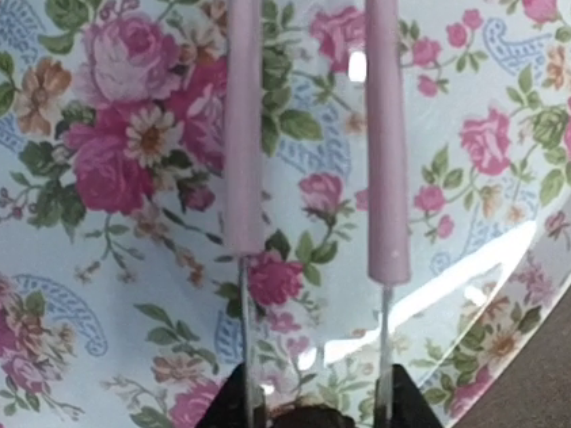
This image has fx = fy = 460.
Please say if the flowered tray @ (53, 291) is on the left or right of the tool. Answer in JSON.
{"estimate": "left"}
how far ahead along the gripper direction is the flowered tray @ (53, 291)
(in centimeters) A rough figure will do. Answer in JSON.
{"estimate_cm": 3}
